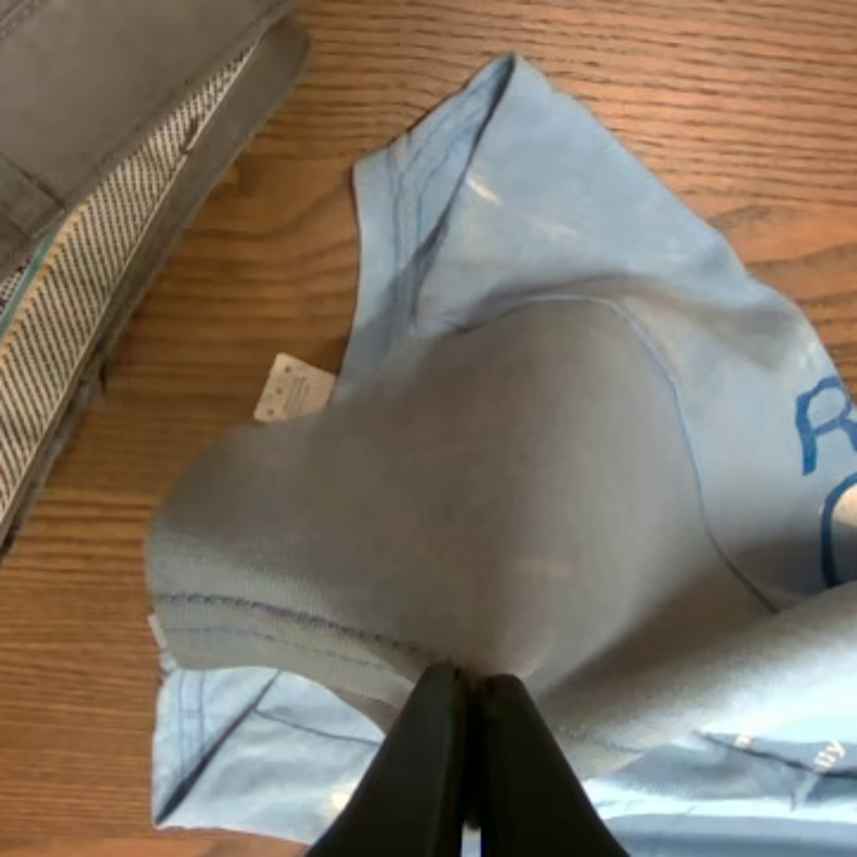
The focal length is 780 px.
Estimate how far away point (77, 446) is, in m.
0.284
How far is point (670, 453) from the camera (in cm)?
29.1
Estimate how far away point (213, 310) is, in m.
0.274
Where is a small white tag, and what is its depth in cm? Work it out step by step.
Position in the image: (298, 384)
Endpoints: (267, 385), (322, 407)
Size in pixels = sqrt((322 - 267)**2 + (407 - 385)**2) = 59 px
True size ~ 2.1 cm
Depth = focal length * true size / size in pixels = 780 * 2.1 / 59 = 27.8 cm
